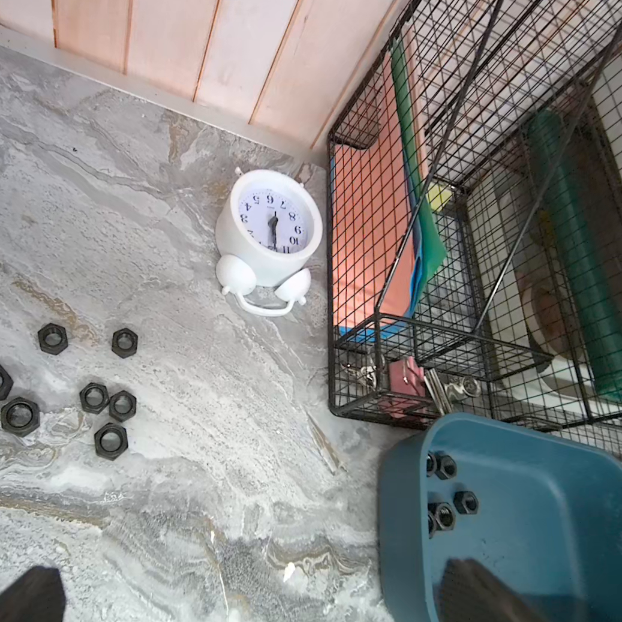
[request] Give me the fingertip distance to the white alarm clock at 269,228. I need it in cm.
[reply] approximately 29.0 centimeters
[request] What is the projected distance from the fingertips to the storage box at 560,540 along the approach direction, in cm?
[reply] approximately 19.8 centimeters
[request] Could you work out how far sideways the hand must move to line up with the storage box at 560,540, in cm?
[reply] right 29.0 centimeters
